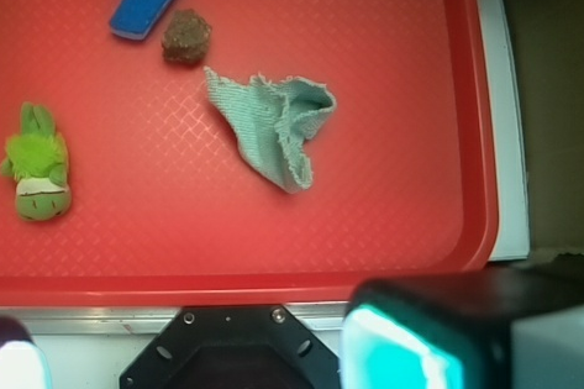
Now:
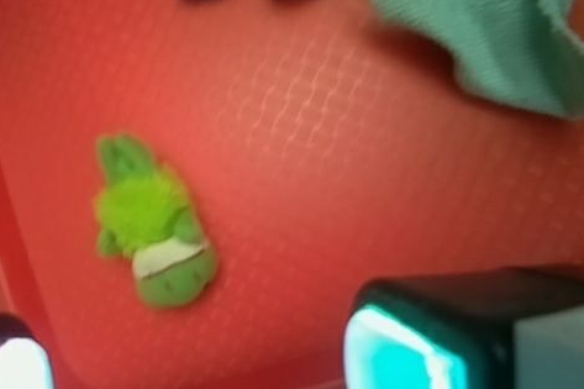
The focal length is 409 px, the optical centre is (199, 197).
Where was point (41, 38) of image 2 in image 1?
[8, 15]
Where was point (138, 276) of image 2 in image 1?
[18, 193]
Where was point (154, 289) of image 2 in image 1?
[25, 204]
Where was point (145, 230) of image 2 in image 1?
[32, 167]
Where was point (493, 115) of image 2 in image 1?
[254, 176]
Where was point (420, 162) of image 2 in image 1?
[206, 187]
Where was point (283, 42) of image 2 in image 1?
[159, 89]
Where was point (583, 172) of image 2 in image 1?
[290, 224]
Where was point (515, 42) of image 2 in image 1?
[267, 141]
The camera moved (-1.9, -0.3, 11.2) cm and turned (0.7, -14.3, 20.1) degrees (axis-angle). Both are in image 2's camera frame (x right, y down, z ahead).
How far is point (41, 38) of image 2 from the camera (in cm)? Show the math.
Same point in image 1: (8, 15)
Lens distortion: too large to triangulate
Estimated depth ≈ 20.9 cm
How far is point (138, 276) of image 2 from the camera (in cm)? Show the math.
Same point in image 1: (18, 193)
Lens distortion: small
Without the rotation = (18, 193) rotated by (-0.7, 14.3, -20.1) degrees = (138, 239)
Parallax in y = 239 - 276 = -37 px
Pixels from centre = 239 - 197 = 42 px
Depth = (focal length · move down - pixels from centre · move ahead) / parallax = (409 · (-0.3) - 42 · 11.2) / (-37) = (-122.7 - 470.4) / (-37) = -593.1 / (-37) = 16.0 cm
